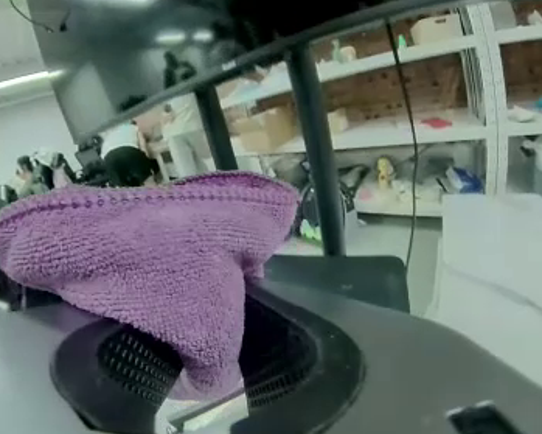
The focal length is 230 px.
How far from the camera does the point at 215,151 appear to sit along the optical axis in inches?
19.02

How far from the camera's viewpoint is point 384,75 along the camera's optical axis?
5.125 feet

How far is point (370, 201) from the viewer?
1621 mm

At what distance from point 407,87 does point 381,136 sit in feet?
1.955

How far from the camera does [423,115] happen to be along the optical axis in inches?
60.99

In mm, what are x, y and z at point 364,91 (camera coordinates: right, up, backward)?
(799, 966, -1717)

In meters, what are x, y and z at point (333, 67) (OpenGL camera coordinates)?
(0.405, 0.844, -1.210)

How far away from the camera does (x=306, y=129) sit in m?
0.396

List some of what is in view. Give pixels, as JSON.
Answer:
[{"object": "purple cloth", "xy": [146, 249]}]

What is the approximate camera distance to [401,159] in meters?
1.778

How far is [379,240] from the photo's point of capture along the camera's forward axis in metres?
1.564

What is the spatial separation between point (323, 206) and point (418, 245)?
125.2 centimetres

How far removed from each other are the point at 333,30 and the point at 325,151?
21.4 centimetres

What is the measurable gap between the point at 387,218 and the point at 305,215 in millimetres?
636

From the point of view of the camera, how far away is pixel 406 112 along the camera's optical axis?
1.665 m
